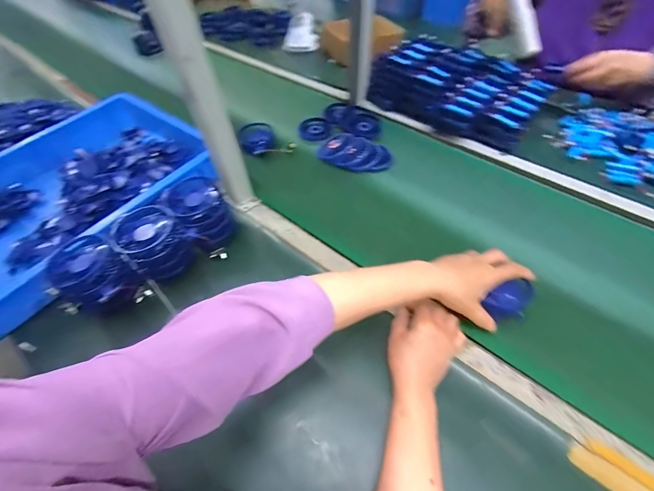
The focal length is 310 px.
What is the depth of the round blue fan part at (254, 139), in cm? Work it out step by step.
Edges: (237, 139), (275, 139)
Actual size ≈ 8.9 cm
Size in pixels = 275 - 237 = 38 px
Distance = focal length · actual size / size in pixels = 310 · 8.9 / 38 = 72.6 cm
